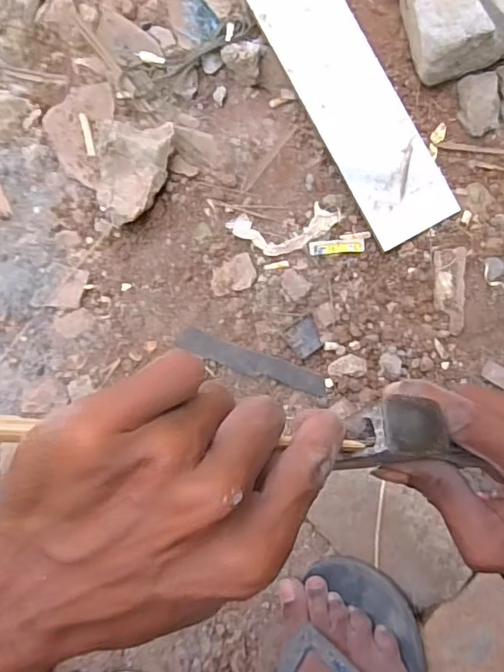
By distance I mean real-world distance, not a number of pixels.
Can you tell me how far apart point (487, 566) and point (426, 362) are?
323 mm

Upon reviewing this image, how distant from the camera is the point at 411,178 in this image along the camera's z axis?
0.563 meters

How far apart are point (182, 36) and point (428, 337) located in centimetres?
44.1

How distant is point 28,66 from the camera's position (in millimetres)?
687

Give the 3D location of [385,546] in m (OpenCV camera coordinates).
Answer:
(0.126, 0.194, 0.502)

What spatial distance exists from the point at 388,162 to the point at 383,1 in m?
0.207

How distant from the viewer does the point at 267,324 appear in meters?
0.593

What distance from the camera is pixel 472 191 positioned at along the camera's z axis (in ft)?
1.836

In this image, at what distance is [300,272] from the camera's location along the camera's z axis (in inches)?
23.25

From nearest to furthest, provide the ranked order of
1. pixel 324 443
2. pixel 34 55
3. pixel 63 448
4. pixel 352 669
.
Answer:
pixel 63 448, pixel 324 443, pixel 352 669, pixel 34 55

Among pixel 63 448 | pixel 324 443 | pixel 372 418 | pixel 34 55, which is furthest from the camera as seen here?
pixel 34 55

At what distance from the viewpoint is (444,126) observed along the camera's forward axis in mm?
570

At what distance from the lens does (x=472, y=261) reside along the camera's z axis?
21.37 inches

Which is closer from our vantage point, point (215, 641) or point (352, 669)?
point (352, 669)

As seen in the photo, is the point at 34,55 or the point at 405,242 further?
the point at 34,55

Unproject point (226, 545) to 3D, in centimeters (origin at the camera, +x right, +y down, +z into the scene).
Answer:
(-0.7, 6.4, 17.6)

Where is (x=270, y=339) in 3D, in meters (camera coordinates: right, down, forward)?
(0.024, 0.002, 0.590)

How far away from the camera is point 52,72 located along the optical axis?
0.689m

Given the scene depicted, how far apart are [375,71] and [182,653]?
24.69 inches

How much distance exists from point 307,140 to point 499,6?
0.777ft

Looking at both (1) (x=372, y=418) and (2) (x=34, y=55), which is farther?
(2) (x=34, y=55)

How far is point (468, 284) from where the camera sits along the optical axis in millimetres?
544

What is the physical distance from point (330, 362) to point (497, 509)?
0.328 meters
